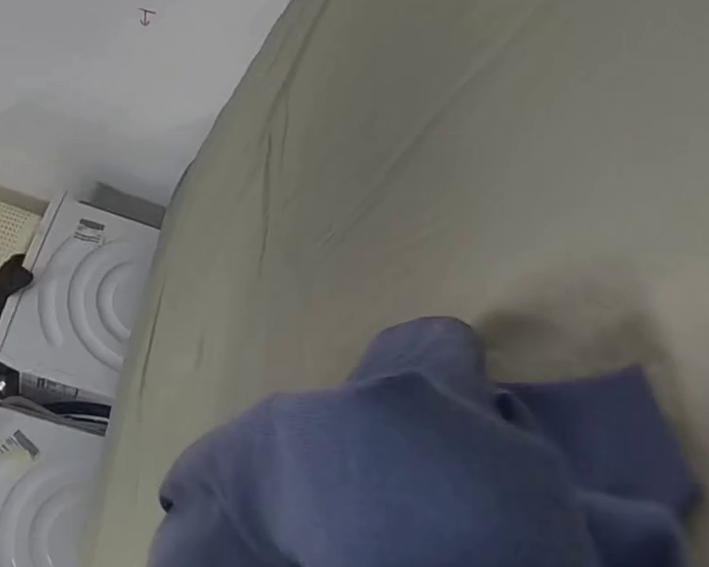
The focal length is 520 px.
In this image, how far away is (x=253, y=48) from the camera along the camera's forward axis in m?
1.111

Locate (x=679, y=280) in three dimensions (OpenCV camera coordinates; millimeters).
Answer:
(71, -3, 99)

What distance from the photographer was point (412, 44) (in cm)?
26.5

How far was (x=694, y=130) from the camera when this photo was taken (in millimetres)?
106

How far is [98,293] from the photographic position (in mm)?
1258

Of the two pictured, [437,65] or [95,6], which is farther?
[95,6]

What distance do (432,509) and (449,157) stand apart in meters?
0.144

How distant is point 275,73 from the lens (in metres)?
0.614

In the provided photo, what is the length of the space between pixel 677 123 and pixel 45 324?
1.334 meters

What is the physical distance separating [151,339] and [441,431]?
0.749 meters

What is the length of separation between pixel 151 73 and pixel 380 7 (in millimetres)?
1026

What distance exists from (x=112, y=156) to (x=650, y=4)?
152.1 centimetres

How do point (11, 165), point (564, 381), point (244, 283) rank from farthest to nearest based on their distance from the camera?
point (11, 165) > point (244, 283) > point (564, 381)

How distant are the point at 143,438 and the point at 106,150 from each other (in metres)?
1.101

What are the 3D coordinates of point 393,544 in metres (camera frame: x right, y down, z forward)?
(0.008, 0.046, 0.084)

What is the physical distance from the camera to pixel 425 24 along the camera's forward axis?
0.851 ft

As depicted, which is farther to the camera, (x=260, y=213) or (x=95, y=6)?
(x=95, y=6)

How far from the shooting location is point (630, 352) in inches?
4.14

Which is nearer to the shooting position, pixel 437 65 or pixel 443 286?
pixel 443 286

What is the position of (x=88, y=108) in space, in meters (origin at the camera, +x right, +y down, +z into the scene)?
(-0.701, -0.504, 1.243)

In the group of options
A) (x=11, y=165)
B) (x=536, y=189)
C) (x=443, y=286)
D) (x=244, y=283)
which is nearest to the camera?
(x=536, y=189)

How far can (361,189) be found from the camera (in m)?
0.258

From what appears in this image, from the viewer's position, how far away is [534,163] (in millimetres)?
153
